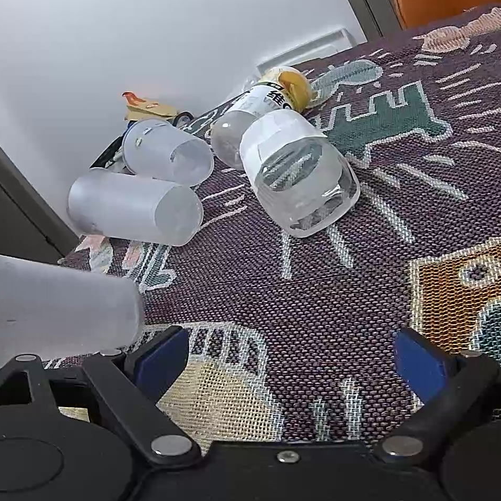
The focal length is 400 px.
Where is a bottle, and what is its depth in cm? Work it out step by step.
Pixel: (304, 183)
Edges: (260, 202), (328, 142)
Size in pixels = √((328 − 260)² + (202 − 142)²) = 91 px
Real size ≈ 5.7 cm
Depth = focal length × real size ÷ size in pixels = 400 × 5.7 ÷ 91 = 25.1 cm
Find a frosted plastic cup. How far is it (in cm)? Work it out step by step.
Pixel: (114, 205)
Edges: (131, 239), (140, 175)
Size in pixels = √((140 − 131)² + (239 − 175)²) = 65 px
Real size ≈ 6.3 cm
Depth = focal length × real size ÷ size in pixels = 400 × 6.3 ÷ 65 = 38.8 cm
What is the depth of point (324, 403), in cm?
16.9
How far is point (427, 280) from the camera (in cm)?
19.0
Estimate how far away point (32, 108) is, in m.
2.037
